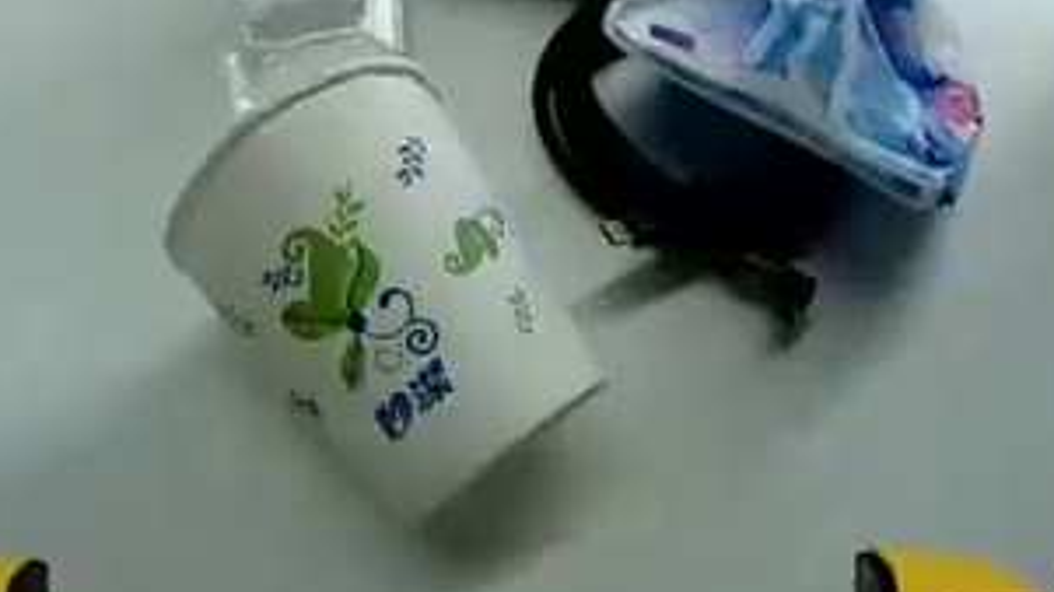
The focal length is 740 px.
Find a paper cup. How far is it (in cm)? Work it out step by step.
Position in the image: (341, 229)
Opposite edges: (260, 117), (505, 445)
Size in the image = sqrt((505 - 260)^2 + (445 - 117)^2) = 409 px
Real size ≈ 7.5 cm
Distance from the camera = focal length * real size / size in the image = 740 * 7.5 / 409 = 13.6 cm
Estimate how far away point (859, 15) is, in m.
0.147
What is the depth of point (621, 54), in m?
0.238
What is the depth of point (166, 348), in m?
0.187
